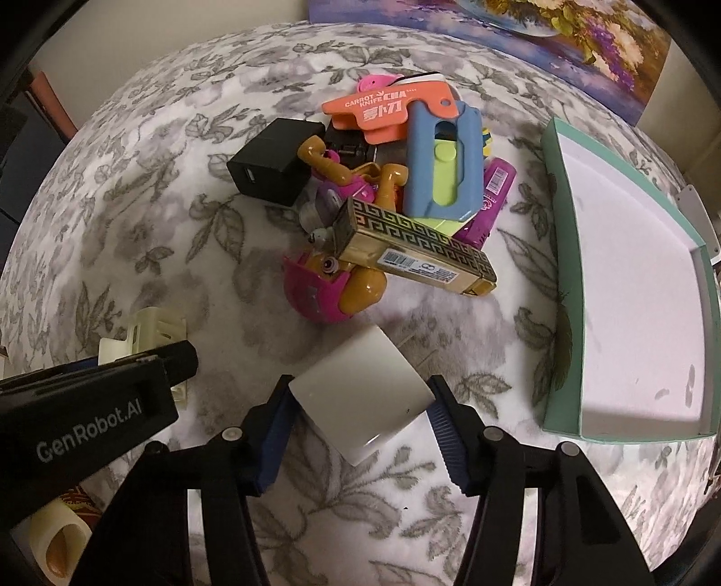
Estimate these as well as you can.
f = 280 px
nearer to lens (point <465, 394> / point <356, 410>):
point <356, 410>
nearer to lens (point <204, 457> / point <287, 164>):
point <204, 457>
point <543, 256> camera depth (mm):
141
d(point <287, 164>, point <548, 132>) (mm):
200
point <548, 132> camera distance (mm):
147
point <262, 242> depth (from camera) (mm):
146
